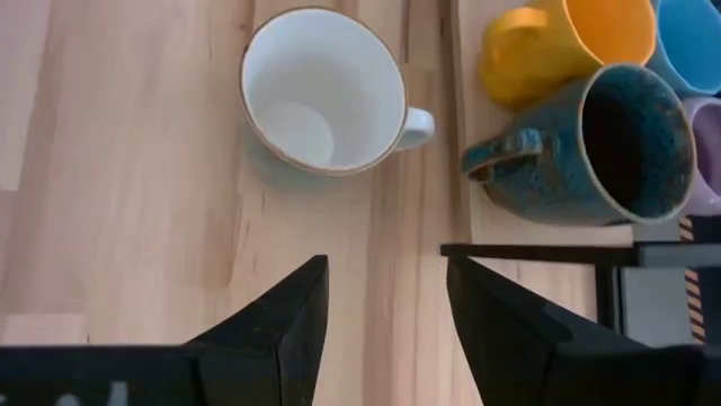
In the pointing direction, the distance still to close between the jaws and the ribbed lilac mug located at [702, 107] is 0.174m.
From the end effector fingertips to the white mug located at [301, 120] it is 0.232m.
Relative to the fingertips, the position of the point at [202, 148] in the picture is higher.
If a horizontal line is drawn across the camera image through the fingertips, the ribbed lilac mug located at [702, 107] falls above it.
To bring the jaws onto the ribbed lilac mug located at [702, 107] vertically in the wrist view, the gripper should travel 0.030m up.
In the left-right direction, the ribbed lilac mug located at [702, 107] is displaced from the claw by 0.238m to the right.
